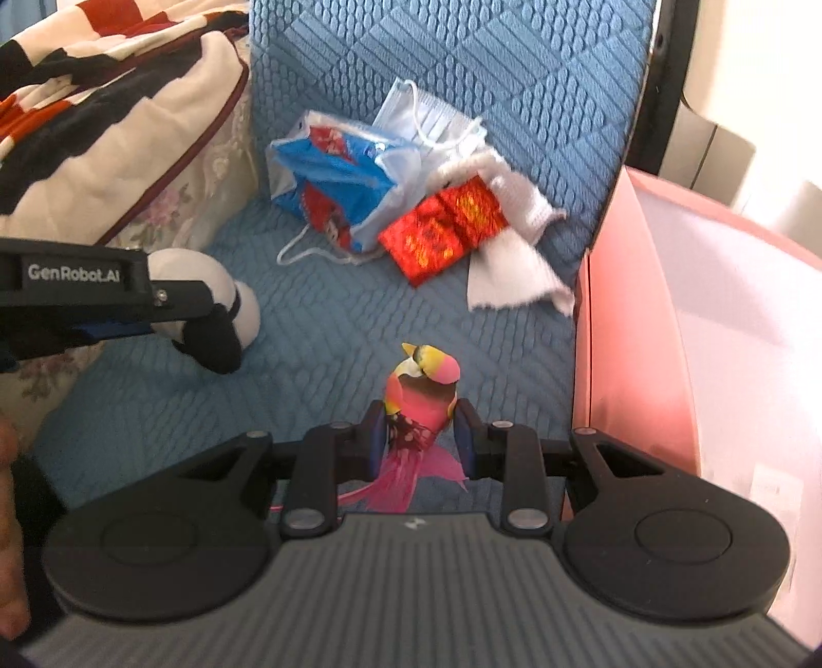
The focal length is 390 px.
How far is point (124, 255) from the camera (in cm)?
16.2
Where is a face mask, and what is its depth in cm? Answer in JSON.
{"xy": [412, 114], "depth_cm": 29.5}
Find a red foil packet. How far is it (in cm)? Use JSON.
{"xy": [446, 226], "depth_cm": 29.7}
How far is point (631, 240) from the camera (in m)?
0.197
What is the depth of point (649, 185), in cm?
23.0
